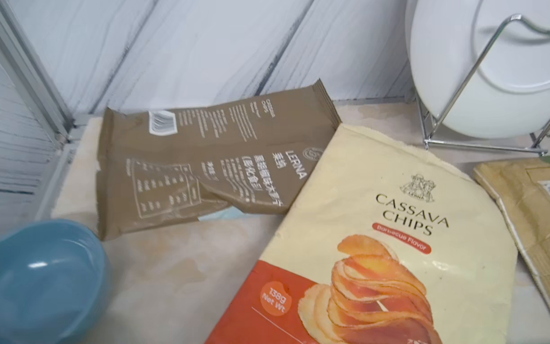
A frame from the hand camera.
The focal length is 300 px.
Q1. What distance is the cassava bag seen at x=382, y=266 from the camera at? I need it in cm.
A1. 24.4cm, roughly.

Q2. Using depth, how far is the cassava bag seen at x=382, y=266 from the spot at x=251, y=204? I need it in cm.
A2. About 11.9cm, straight-line.

Q3. From the spot at x=326, y=214, how far is the spot at x=480, y=18? I need it in cm.
A3. I'd say 18.1cm.

